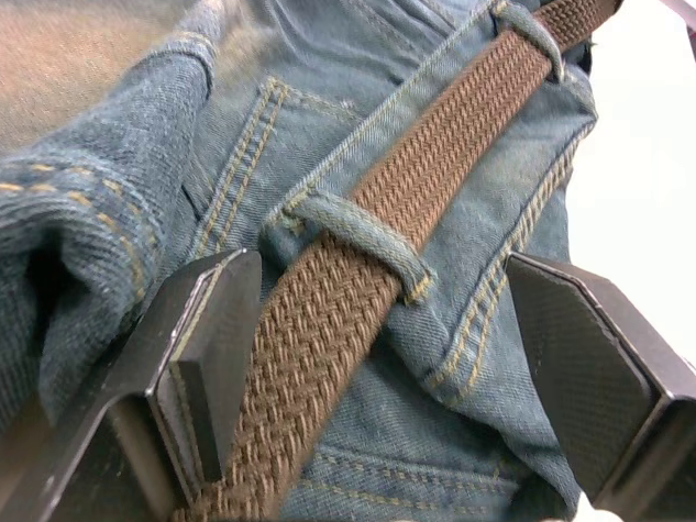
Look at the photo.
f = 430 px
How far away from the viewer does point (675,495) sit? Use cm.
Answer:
6
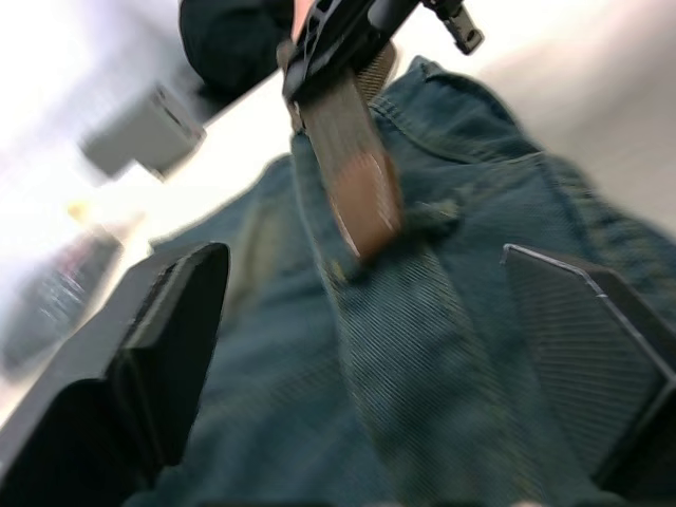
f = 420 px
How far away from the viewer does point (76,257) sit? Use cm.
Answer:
57
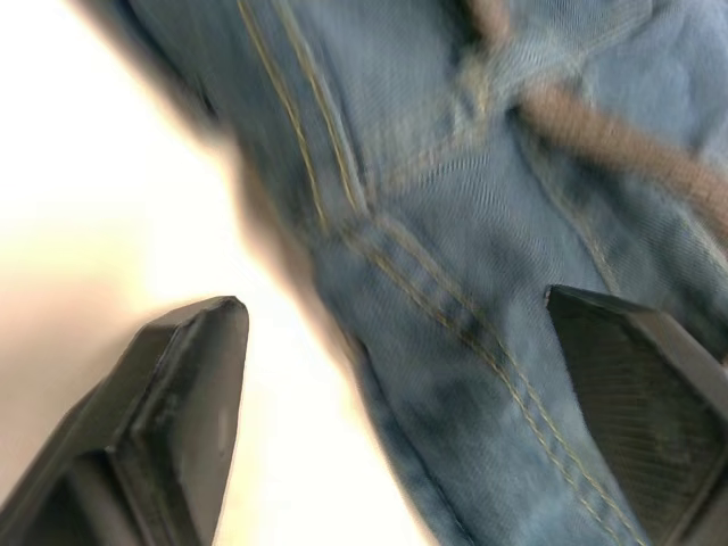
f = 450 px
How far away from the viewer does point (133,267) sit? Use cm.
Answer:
10
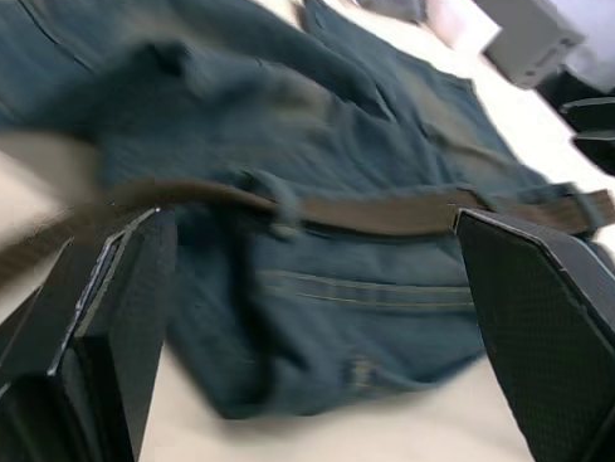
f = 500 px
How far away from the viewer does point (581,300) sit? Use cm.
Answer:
7
